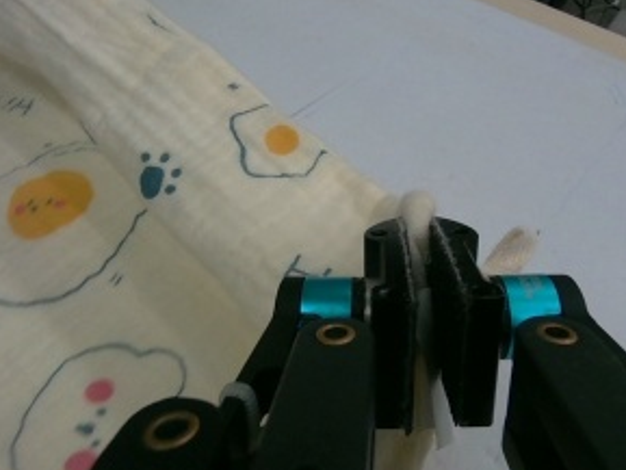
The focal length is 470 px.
I want the one farther from the camera, the surface at 291,204 or the surface at 382,70. Return JSON. -> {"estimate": "surface at 382,70"}
Does the surface at 566,432 lie farther from the camera than the surface at 475,68? Return JSON. -> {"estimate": false}
How far away does the surface at 22,299 sit from the point where this was shot (millimeters)? Return JSON. -> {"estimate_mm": 184}
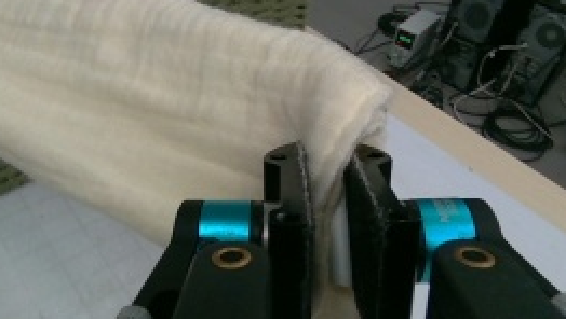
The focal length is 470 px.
I want the one farther from the camera, the surface at 299,197 or the surface at 385,61. Return JSON. -> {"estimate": "surface at 385,61"}
Does the surface at 158,287 lie farther from the camera than the surface at 346,42? Return JSON. -> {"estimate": false}
How far away does the surface at 63,130 sit from the point where this was shot (millimeters)? Return JSON. -> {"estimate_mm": 142}
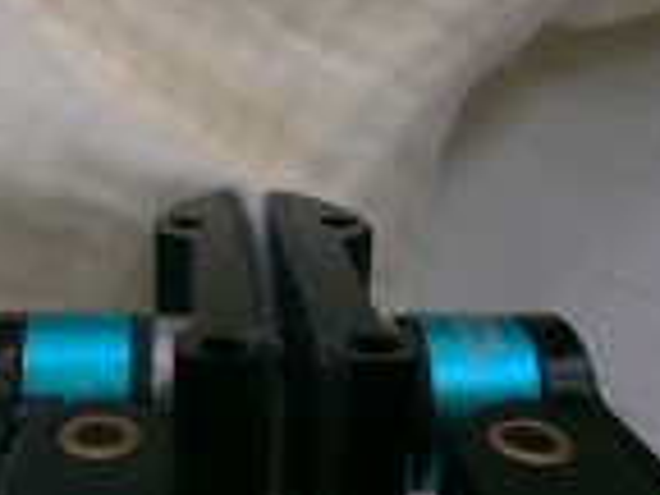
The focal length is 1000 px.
I want the one farther from the camera, the surface at 547,254 or the surface at 112,391. Return JSON. -> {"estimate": "surface at 547,254"}
Does the surface at 410,368 lie farther from the camera than the surface at 533,254? Return JSON. -> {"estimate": false}
How far away does the surface at 6,203 sit from the point where this was shot (millimeters)? Return JSON. -> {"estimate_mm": 113}
